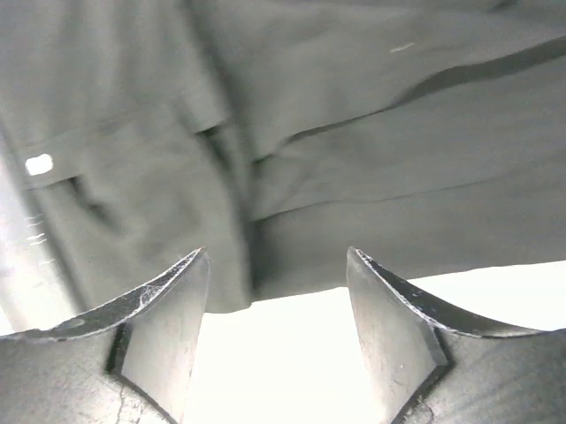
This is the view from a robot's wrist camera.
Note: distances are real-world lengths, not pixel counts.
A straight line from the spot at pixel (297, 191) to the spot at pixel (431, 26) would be 11.6 cm long.
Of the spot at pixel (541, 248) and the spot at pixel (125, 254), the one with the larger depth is the spot at pixel (125, 254).
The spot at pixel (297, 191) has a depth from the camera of 22.4 cm.
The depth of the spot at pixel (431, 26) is 17.7 cm.
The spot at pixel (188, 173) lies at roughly 21.5 cm from the camera.
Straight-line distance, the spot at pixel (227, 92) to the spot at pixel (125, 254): 13.4 cm.
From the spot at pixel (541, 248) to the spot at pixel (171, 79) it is 24.4 cm.
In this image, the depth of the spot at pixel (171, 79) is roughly 21.1 cm.
